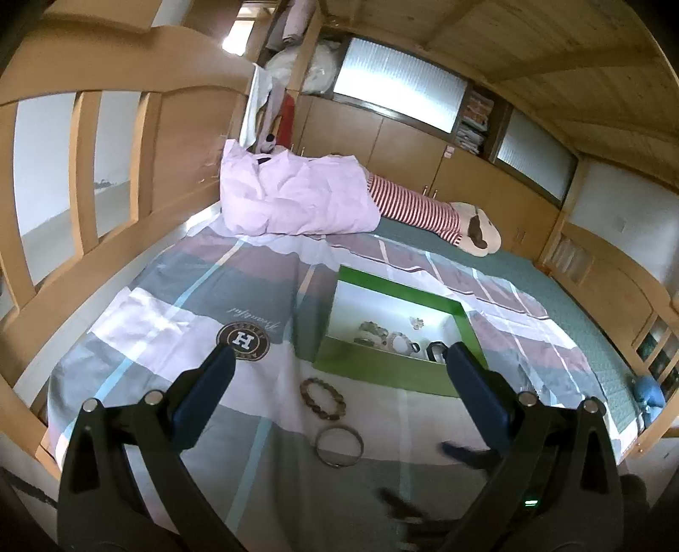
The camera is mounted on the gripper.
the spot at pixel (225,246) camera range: 56.7cm
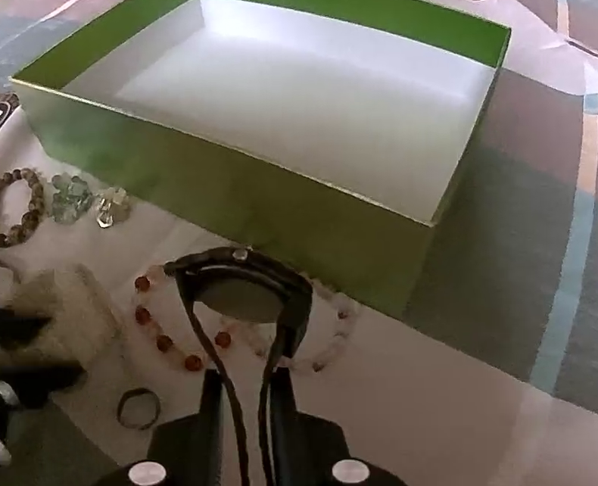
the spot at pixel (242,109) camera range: 32.5cm
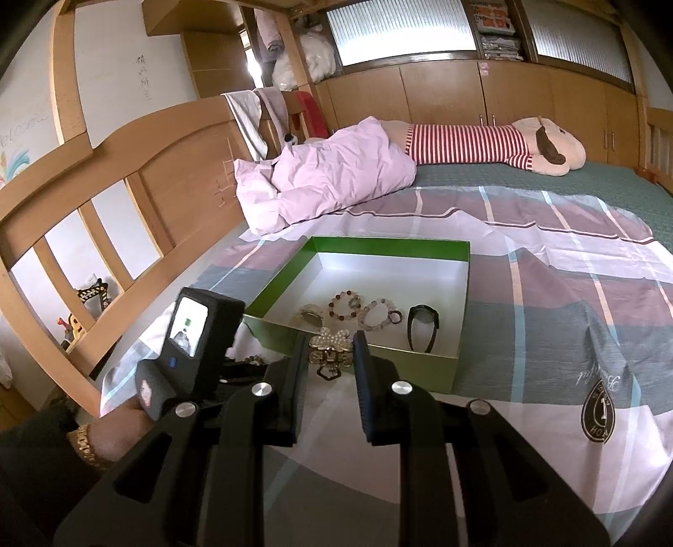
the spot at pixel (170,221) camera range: 56.7cm
